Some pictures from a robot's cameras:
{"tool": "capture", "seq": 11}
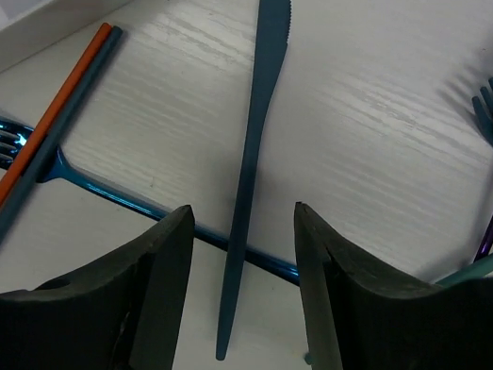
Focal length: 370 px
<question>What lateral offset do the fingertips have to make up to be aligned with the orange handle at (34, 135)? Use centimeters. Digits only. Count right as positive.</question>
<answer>-9.5</answer>
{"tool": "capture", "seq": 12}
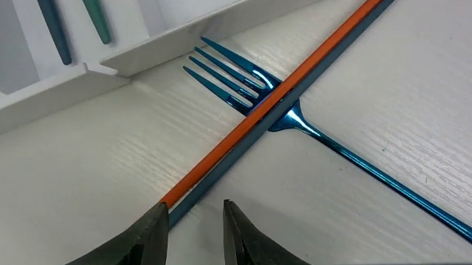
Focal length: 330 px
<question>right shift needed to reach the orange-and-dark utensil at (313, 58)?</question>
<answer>Yes</answer>
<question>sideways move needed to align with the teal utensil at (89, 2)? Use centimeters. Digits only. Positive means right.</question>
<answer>-5.5</answer>
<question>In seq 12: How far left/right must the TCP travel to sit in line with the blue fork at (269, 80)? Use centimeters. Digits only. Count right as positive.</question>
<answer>3.6</answer>
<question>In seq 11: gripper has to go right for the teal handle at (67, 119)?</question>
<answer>No</answer>
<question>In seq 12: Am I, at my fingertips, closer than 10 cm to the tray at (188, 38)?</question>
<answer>Yes</answer>
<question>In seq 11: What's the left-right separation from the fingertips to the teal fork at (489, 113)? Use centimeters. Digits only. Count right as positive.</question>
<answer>10.6</answer>
